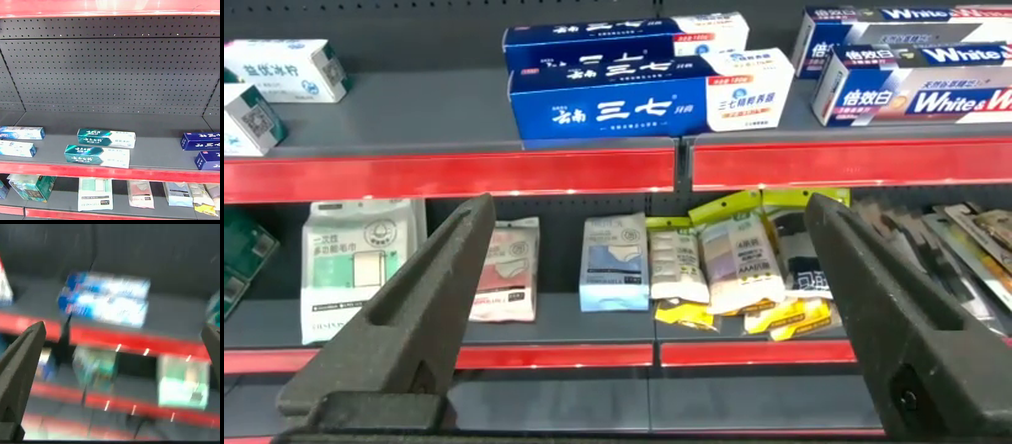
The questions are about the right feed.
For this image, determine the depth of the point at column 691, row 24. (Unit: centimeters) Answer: It's about 35.7 cm away.
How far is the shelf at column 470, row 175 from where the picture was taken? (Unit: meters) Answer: Looks like 0.338 m.
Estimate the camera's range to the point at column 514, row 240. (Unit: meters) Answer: It's roughly 0.728 m from the lens.
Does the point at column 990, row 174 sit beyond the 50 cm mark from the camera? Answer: no
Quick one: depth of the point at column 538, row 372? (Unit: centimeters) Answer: Approximately 97.5 cm.
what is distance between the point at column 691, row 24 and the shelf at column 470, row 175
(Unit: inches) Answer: About 9.2 in.
